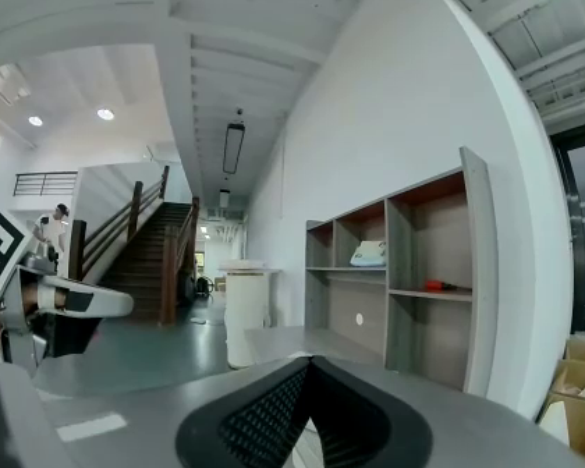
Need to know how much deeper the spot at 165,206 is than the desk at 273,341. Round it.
452 centimetres.
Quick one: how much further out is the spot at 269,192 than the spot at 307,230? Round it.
168 centimetres.
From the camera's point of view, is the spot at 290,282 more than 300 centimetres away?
Nope.
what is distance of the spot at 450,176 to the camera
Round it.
40 centimetres.
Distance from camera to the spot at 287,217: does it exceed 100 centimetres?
Yep.
